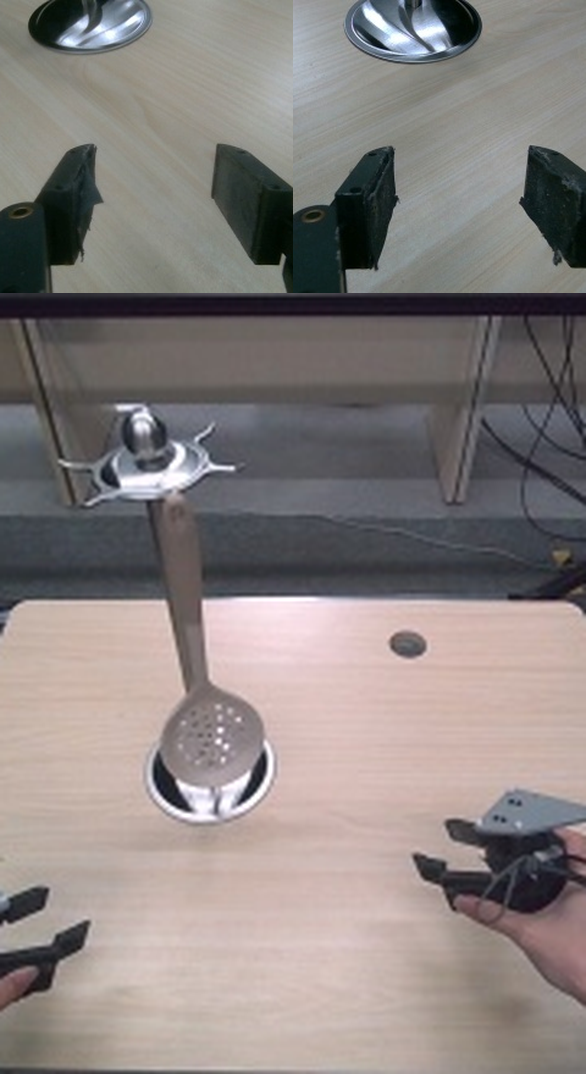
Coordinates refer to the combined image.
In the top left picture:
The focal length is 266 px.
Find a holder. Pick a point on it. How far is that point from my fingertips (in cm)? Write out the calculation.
Where the fingertips would meet: pixel (151, 161), depth ≈ 11.2 cm
Holder: pixel (89, 22), depth ≈ 30.5 cm
Ahead = object depth - fingertip depth = 30.5 - 11.2 = 19.3 cm
Right of the fingertips ≈ -5.6 cm
Down from the fingertips ≈ -14.9 cm
Distance = √(ahead² + right² + down²) = √(19.3² + (-5.6)² + (-14.9)²) = 25.0 cm
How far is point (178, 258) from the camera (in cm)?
16.9
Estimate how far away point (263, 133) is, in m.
0.224
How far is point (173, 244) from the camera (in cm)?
17.4
